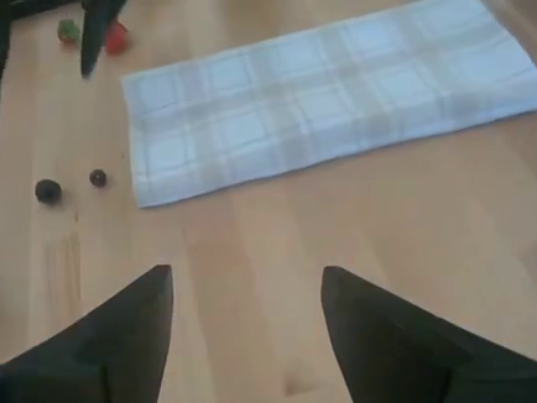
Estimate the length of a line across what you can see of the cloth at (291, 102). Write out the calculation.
Actual span ≈ 35.7 cm
Endpoints: (130, 143), (518, 45)
Span in the image = √((518 - 130)² + (143 - 45)²) = 400 px
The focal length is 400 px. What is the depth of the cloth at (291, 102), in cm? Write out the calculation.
Depth = focal length · actual span / span in the image = 400 · 35.7 / 400 = 35.7 cm
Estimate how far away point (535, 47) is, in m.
0.378
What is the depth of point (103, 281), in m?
0.335
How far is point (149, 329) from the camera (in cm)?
7.7
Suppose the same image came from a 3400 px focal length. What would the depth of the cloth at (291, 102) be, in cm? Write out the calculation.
Depth = focal length · actual span / span in the image = 3400 · 35.7 / 400 = 303.5 cm
